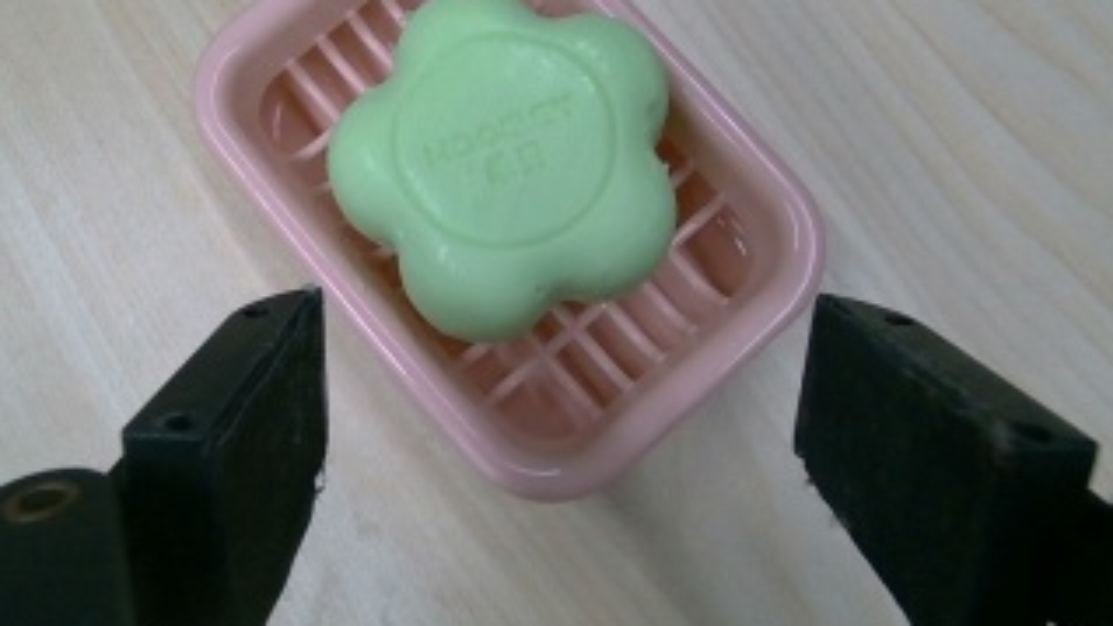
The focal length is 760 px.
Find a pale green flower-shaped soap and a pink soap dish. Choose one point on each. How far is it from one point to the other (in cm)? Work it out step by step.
Pale green flower-shaped soap: pixel (498, 169), depth ≈ 13.2 cm
Pink soap dish: pixel (554, 403), depth ≈ 16.1 cm
Gap in the image plane ≈ 4.7 cm
Depth gap = 16.1 − 13.2 = 2.9 cm
Straight-line distance = √(gap in the image plane² + depth gap²) = √(4.7² + 2.9²) = 5.5 cm
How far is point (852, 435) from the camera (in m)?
0.087
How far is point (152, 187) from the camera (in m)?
0.190
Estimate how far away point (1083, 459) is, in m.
0.063
